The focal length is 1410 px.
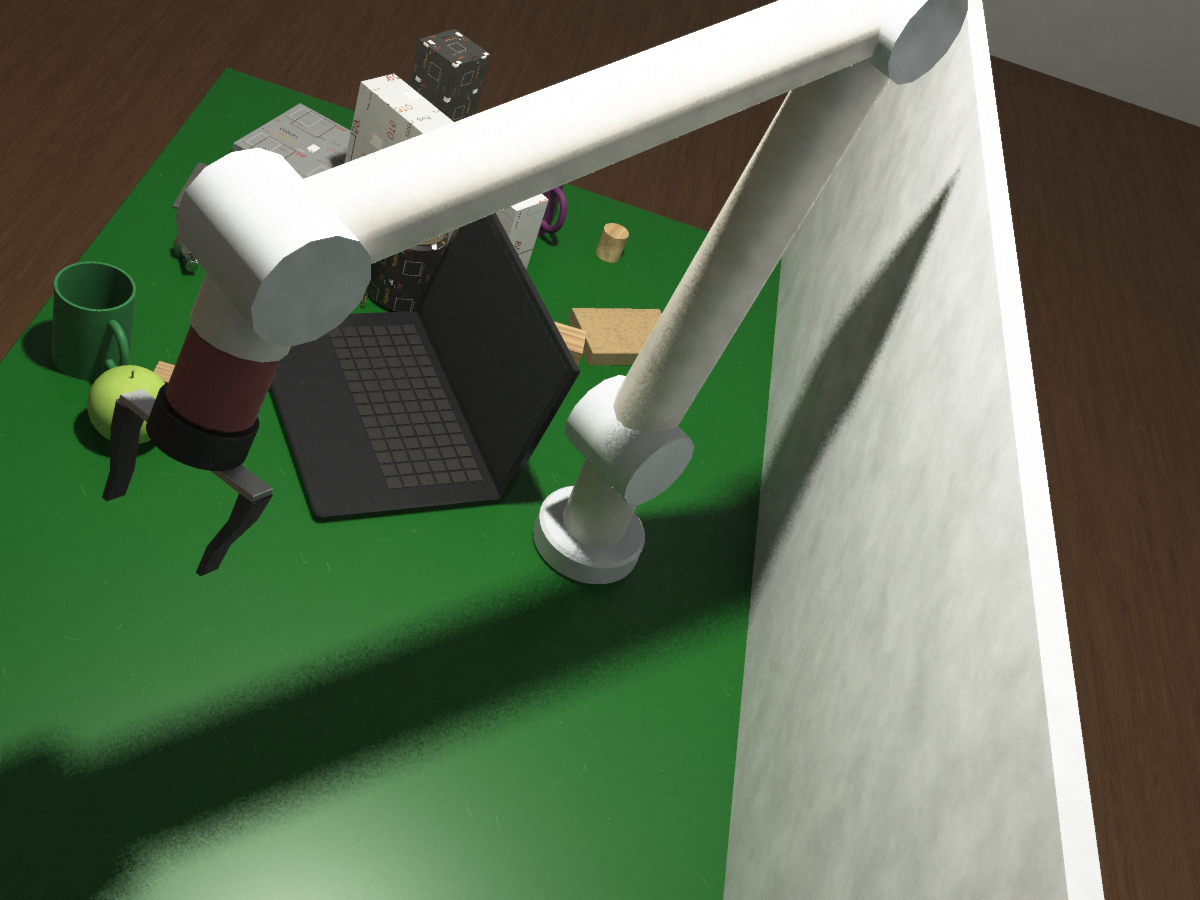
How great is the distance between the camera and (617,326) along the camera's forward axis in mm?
1841

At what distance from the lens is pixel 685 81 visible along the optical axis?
107.3 centimetres

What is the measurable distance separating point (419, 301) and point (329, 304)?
31.84 inches

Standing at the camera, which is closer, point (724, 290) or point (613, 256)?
point (724, 290)

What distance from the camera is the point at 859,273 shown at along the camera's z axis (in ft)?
5.171

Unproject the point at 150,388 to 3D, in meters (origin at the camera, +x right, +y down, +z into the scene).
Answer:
(-0.461, -0.063, 1.452)

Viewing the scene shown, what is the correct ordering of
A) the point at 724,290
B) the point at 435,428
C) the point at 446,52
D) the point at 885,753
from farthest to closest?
the point at 446,52
the point at 435,428
the point at 724,290
the point at 885,753

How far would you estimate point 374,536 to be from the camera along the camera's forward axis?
1.496 metres

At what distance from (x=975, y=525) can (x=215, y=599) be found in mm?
757

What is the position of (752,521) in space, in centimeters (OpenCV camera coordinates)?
(18.2, 8.5, 168.3)

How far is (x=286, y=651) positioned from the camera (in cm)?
136.1

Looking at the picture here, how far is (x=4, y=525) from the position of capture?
1.370 metres

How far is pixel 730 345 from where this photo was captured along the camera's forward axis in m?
1.921

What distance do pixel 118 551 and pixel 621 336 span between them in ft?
2.333

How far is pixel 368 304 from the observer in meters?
1.762

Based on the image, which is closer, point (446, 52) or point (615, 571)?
point (615, 571)

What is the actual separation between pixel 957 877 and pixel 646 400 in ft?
2.193
